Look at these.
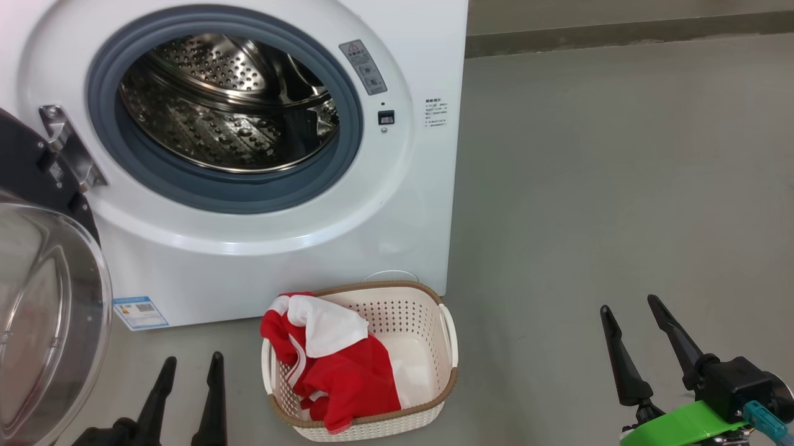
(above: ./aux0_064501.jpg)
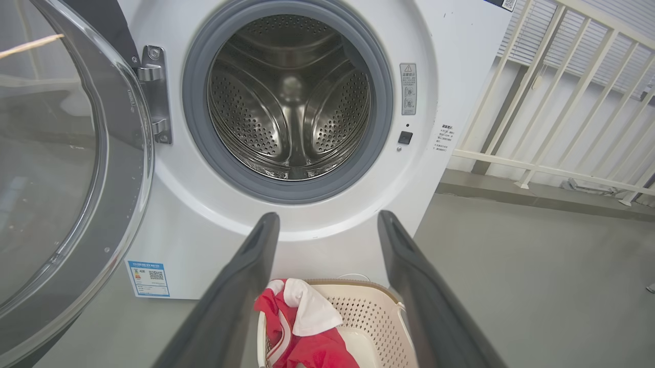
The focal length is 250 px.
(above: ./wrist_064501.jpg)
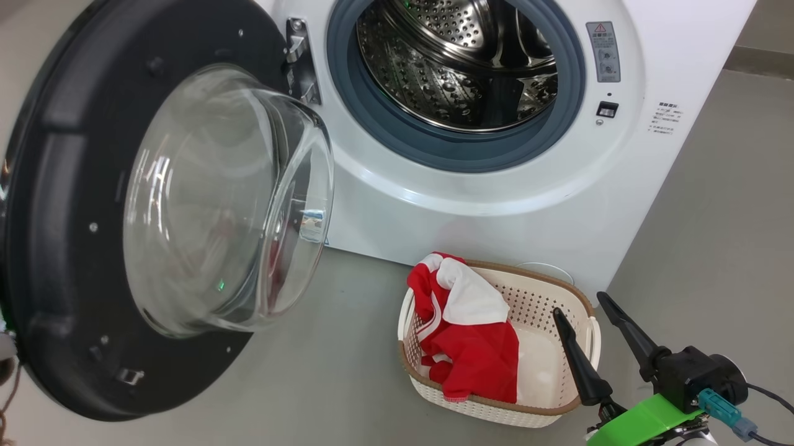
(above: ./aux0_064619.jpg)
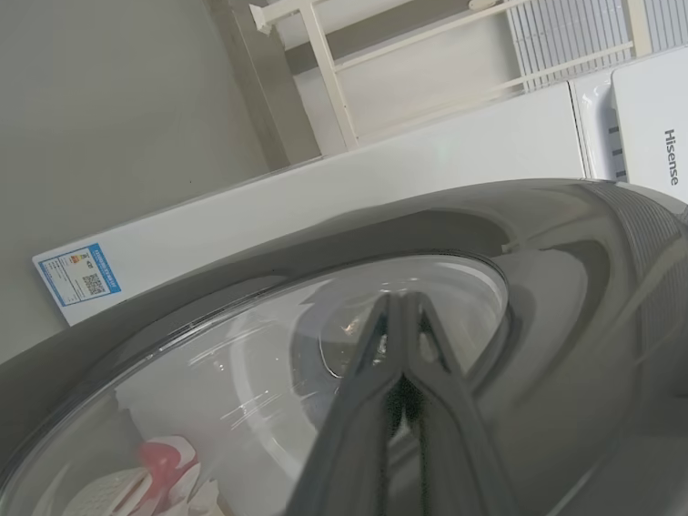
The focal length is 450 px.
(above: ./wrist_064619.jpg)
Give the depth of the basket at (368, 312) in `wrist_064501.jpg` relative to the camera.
Estimated at 55.8 centimeters.
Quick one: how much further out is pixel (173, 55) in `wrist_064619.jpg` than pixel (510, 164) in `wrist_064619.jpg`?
Pixel (173, 55) in `wrist_064619.jpg` sits 60.7 centimeters further back.
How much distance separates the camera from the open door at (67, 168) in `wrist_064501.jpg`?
Close to 23.4 centimeters.
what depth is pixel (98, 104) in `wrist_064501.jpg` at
Around 24.0 centimeters.
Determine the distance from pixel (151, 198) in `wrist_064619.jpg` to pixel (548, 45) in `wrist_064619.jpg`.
Close to 93.9 centimeters.
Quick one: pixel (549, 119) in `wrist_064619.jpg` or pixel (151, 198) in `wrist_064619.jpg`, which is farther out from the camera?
I think pixel (151, 198) in `wrist_064619.jpg`.
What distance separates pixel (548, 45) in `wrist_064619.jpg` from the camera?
About 97.7 centimeters.
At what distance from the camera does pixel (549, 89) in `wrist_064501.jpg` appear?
Estimated at 115.9 centimeters.
